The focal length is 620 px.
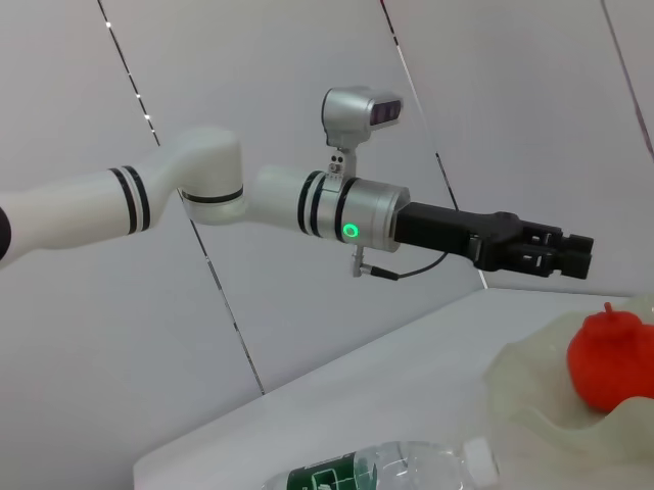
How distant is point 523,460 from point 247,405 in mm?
492

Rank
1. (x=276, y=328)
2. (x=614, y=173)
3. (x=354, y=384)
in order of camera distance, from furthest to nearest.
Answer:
(x=276, y=328) → (x=354, y=384) → (x=614, y=173)

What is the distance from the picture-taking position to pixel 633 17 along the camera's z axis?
0.591m

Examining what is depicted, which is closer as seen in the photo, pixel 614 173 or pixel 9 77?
pixel 614 173

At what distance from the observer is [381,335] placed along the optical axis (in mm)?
982

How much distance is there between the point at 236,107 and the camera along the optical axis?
909mm

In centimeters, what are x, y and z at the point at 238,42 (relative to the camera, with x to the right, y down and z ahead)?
(-13.9, -29.8, 90.9)

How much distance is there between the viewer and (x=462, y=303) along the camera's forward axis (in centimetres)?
99.2

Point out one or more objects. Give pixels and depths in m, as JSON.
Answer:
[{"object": "orange", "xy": [612, 352], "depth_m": 0.488}]

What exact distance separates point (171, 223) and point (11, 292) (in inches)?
8.73

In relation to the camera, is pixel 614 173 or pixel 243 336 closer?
pixel 614 173

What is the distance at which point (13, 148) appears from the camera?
822 mm

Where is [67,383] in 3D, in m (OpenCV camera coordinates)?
(-0.358, 0.185, 0.841)

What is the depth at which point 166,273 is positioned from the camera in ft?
2.890

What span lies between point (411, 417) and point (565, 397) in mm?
170

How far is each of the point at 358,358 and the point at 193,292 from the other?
25.8cm

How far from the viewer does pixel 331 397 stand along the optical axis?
0.790 metres

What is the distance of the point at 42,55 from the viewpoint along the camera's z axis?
2.736 feet
